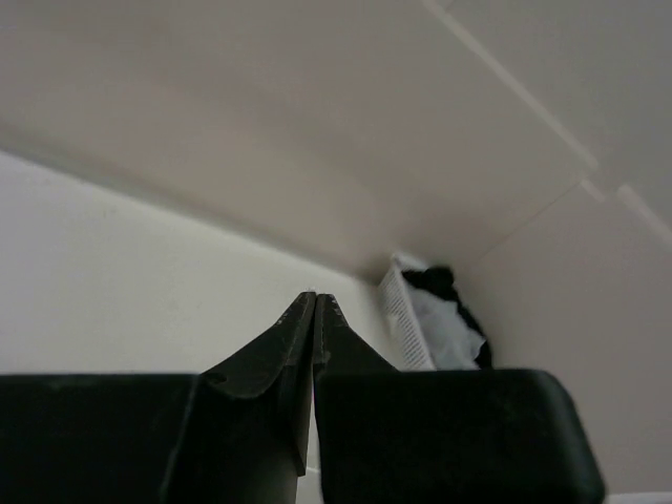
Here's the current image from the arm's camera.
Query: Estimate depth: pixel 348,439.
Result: Somewhere near 3.1 cm.
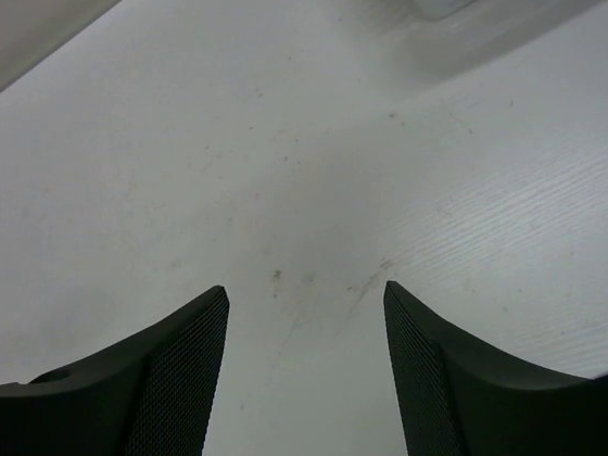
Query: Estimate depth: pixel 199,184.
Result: Somewhere near 43.2 cm.
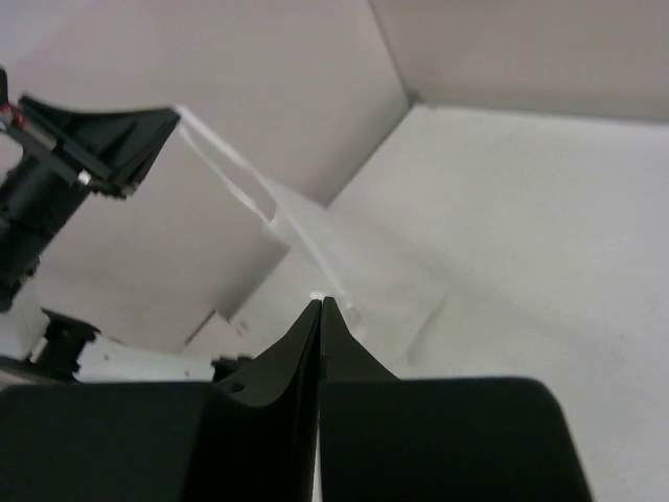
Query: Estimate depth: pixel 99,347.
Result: Somewhere near 57.3 cm.
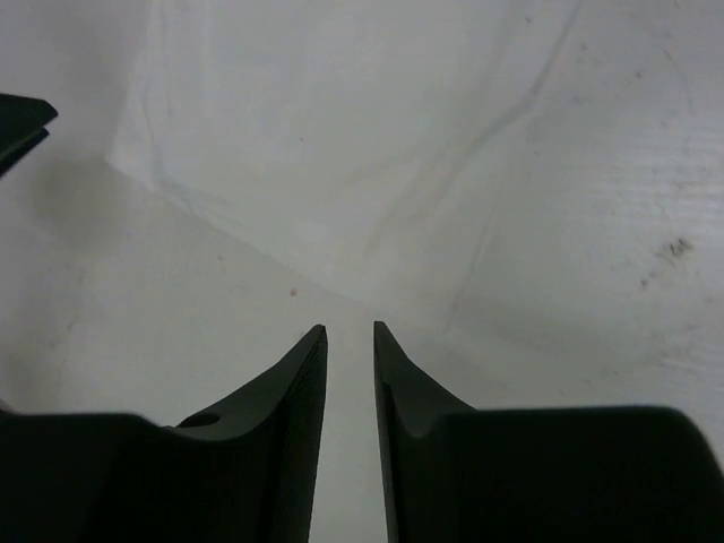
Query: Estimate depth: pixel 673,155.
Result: Somewhere near 18.1 cm.
